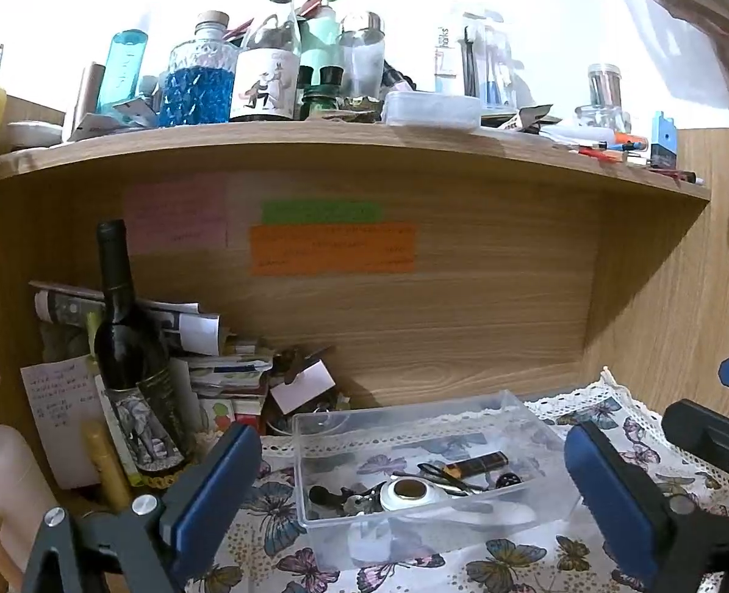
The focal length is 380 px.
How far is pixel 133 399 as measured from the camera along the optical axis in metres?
0.265

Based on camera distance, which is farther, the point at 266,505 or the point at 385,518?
the point at 266,505

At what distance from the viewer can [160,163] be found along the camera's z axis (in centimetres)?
28.4

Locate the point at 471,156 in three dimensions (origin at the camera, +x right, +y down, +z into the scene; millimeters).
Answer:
(80, -110, 270)

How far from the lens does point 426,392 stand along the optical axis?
536 millimetres

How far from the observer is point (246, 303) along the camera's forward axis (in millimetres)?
460

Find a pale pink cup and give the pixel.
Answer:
(5, 487)

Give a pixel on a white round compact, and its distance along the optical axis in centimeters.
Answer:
(410, 490), 31.1 centimeters

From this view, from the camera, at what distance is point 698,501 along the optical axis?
0.790 feet

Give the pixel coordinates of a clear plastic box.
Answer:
(316, 425)

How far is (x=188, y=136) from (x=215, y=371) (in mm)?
234

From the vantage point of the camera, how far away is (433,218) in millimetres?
475

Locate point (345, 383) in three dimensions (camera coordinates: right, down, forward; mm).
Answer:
(-27, 120, 510)

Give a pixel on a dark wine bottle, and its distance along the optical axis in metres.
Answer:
(130, 352), 0.268 metres

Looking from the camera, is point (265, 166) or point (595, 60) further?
point (595, 60)

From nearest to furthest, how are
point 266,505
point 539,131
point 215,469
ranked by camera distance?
point 215,469
point 539,131
point 266,505

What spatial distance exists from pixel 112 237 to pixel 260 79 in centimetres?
16.7

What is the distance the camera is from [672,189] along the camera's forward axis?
284 mm

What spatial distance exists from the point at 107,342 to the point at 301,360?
22.5 centimetres

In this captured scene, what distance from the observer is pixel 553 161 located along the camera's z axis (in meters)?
0.258

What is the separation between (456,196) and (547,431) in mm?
312
